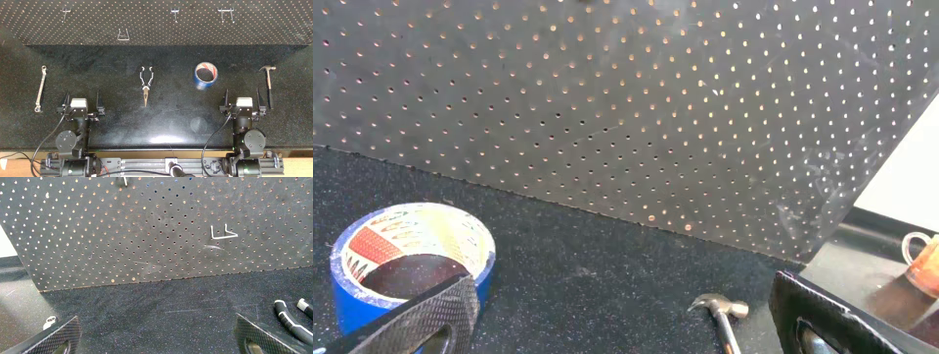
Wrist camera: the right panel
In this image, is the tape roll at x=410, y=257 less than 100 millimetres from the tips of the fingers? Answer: No
